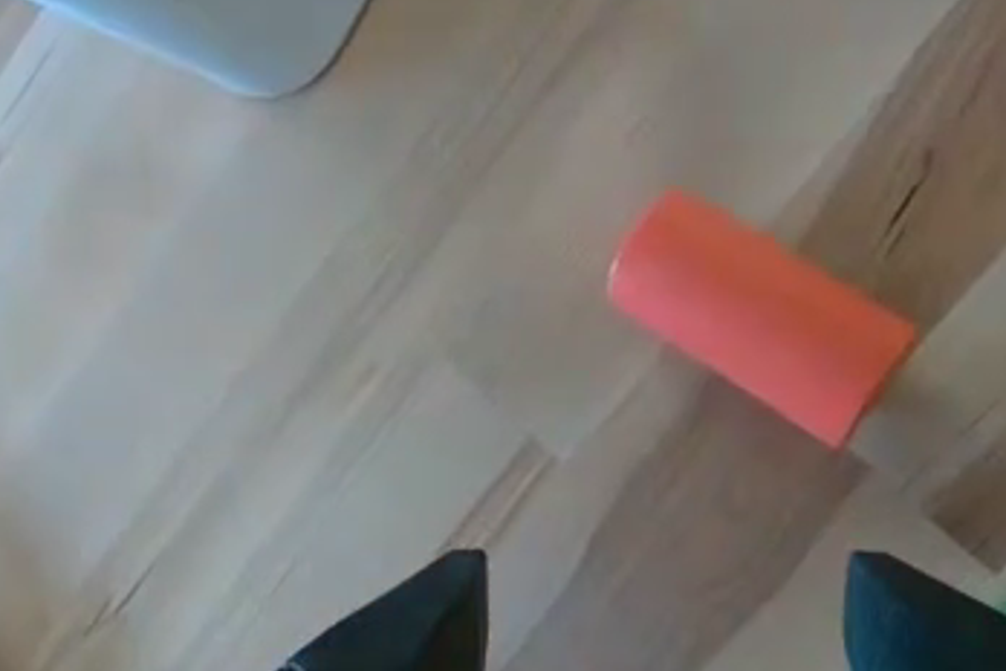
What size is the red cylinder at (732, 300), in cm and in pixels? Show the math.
Real size ≈ 6.2 cm
Endpoints: (624, 235), (884, 392)
Size in pixels = √((884 − 624)² + (392 − 235)²) = 304 px
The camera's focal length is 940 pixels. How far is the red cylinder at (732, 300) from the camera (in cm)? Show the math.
Distance = focal length × real size / size in pixels = 940 × 6.2 / 304 = 19.2 cm
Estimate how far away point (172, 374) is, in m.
0.265
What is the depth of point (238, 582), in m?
0.255
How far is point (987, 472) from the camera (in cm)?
20.1
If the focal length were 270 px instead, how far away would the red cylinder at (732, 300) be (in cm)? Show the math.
Distance = focal length × real size / size in pixels = 270 × 6.2 / 304 = 5.5 cm
